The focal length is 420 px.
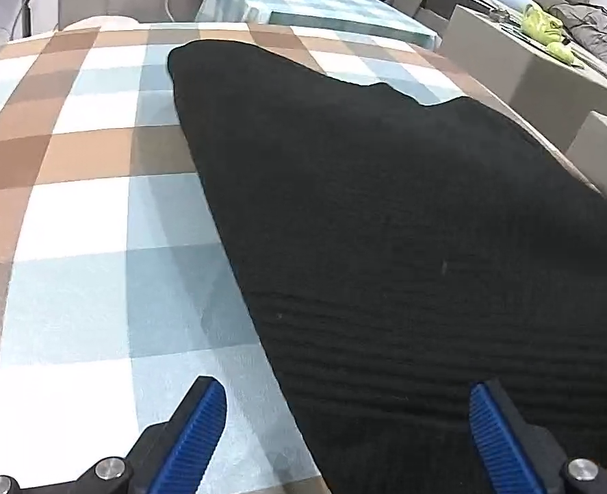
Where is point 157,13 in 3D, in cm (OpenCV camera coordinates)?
(-58.3, -90.5, 139.6)

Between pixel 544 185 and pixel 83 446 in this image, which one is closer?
pixel 83 446

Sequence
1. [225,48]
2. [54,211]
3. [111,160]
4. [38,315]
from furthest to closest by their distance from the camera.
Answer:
[225,48] → [111,160] → [54,211] → [38,315]

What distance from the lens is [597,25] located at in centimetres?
225.1

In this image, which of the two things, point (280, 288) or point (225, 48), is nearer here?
point (280, 288)

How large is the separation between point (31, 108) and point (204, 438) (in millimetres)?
337

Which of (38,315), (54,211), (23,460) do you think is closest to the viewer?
(23,460)

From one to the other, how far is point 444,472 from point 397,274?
10.6cm

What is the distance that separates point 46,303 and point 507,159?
344 mm

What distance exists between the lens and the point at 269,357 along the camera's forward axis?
6.84 inches

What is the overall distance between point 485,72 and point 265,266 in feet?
3.16

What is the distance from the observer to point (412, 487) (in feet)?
0.45

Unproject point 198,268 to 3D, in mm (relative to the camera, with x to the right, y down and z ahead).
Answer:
(-54, 10, 214)

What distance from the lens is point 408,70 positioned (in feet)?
1.70

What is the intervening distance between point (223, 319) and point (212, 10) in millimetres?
1422

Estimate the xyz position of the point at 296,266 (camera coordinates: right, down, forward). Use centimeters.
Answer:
(-0.3, 0.9, 21.0)

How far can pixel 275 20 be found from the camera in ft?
3.27

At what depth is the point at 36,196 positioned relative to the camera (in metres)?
0.23

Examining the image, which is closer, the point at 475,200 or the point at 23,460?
the point at 23,460

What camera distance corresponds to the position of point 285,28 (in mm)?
548

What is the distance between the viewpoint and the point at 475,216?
0.26m

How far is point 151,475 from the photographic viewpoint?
72 millimetres

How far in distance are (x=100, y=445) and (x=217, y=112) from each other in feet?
0.75
